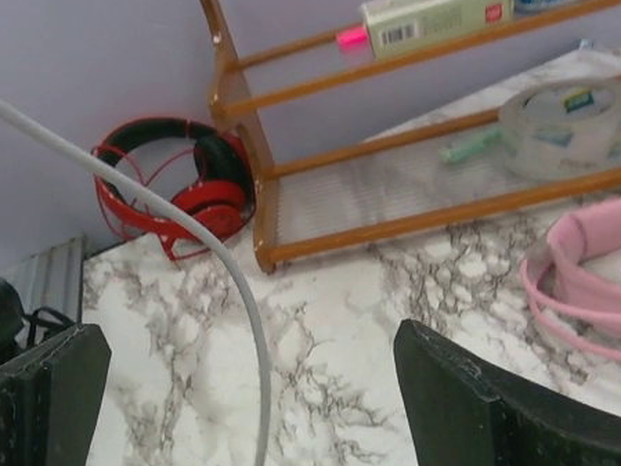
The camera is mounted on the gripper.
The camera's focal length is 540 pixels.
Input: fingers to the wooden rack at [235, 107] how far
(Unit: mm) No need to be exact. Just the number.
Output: 357
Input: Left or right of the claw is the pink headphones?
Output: right
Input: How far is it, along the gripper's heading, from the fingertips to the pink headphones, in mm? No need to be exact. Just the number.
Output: 196
